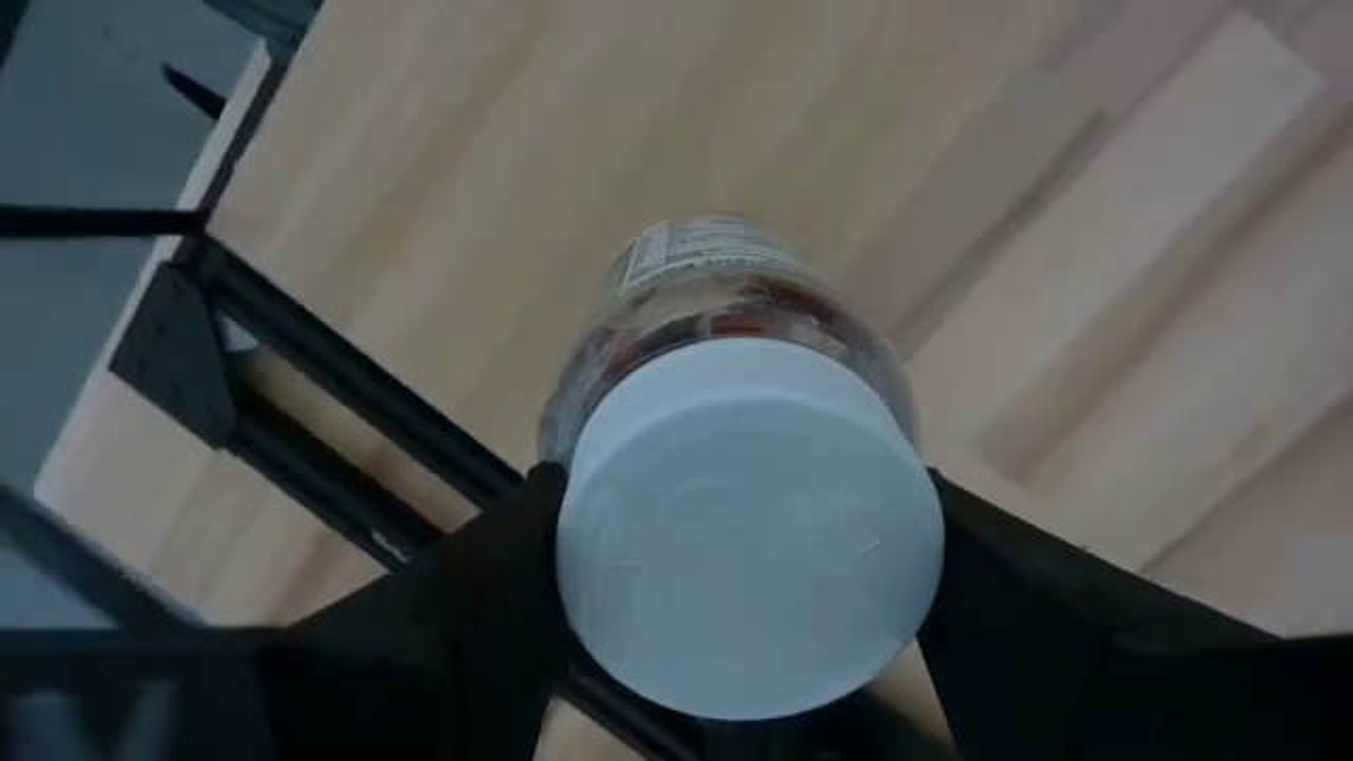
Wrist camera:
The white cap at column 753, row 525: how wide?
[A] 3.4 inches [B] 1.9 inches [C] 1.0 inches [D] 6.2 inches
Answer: B
